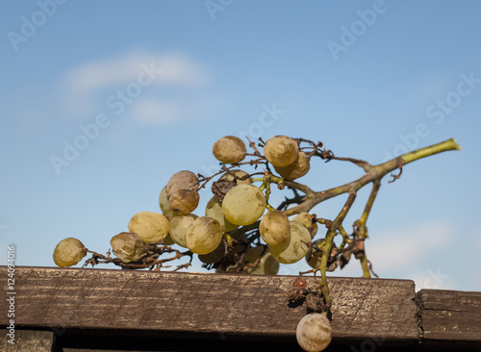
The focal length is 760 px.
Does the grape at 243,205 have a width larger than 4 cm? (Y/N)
N
